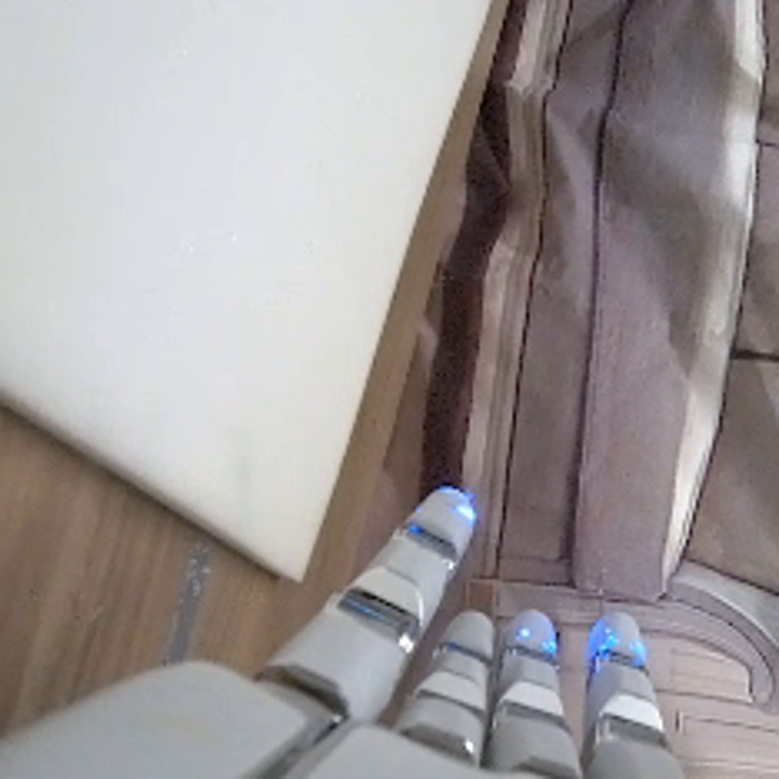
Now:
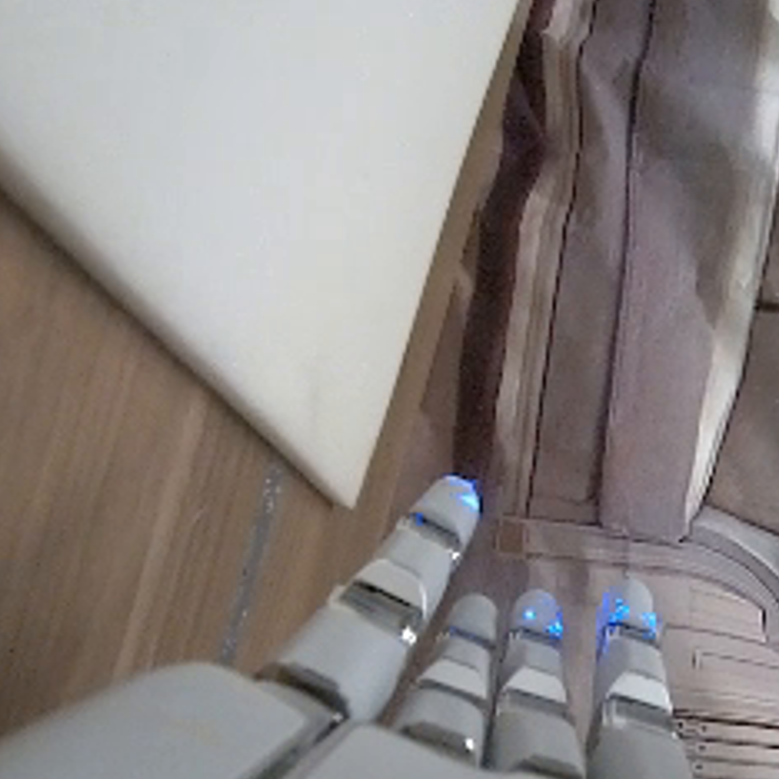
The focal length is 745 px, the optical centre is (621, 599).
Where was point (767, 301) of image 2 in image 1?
[742, 349]
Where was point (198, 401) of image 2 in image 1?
[88, 485]
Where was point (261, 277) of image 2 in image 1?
[163, 343]
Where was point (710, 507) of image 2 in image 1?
[690, 562]
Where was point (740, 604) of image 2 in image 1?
[725, 664]
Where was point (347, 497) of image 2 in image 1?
[294, 571]
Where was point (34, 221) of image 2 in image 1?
out of view
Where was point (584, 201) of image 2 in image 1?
[550, 251]
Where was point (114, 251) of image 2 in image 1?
out of view
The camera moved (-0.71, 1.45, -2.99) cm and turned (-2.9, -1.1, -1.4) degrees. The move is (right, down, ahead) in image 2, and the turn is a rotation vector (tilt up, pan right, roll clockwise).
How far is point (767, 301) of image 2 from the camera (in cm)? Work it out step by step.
Match in image 1: (742, 349)
Lens distortion: small, but non-square pixels can throw off triangulation
Depth ≈ 58.3 cm
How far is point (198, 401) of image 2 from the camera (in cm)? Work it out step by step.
Match in image 1: (88, 485)
Lens distortion: small, but non-square pixels can throw off triangulation
Depth ≈ 23.3 cm
